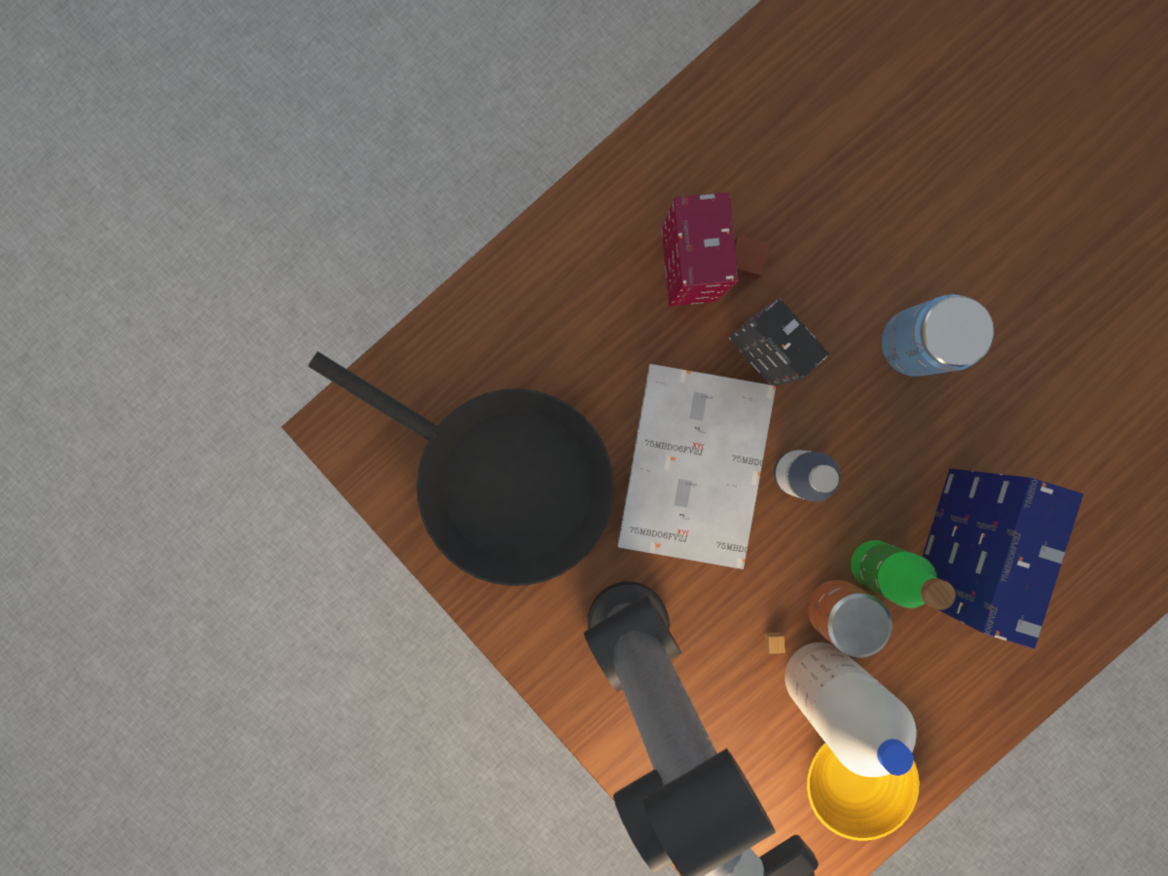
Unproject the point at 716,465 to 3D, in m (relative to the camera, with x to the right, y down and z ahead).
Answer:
(0.164, 0.034, 1.225)

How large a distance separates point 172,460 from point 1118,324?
161.7cm

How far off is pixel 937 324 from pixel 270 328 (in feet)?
4.216

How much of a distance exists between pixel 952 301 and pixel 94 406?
1.576 m

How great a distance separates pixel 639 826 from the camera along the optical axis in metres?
0.861

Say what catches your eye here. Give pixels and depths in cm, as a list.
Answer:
- bottle [900,576]: 108.5 cm
- box [779,345]: 107.0 cm

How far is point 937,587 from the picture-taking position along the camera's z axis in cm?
101.7

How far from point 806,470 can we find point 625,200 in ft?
1.341

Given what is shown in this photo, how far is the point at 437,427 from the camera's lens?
3.941 ft

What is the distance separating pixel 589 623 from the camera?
1.216 m

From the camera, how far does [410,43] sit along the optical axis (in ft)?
6.228

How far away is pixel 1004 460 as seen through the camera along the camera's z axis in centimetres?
124.6

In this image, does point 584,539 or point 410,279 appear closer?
point 584,539

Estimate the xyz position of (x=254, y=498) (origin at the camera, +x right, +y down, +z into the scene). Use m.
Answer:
(-0.634, 0.117, 1.908)

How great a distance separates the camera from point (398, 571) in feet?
6.265

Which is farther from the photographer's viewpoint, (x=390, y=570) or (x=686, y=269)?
(x=390, y=570)

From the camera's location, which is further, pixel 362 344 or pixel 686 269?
pixel 362 344

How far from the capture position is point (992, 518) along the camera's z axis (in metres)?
1.079
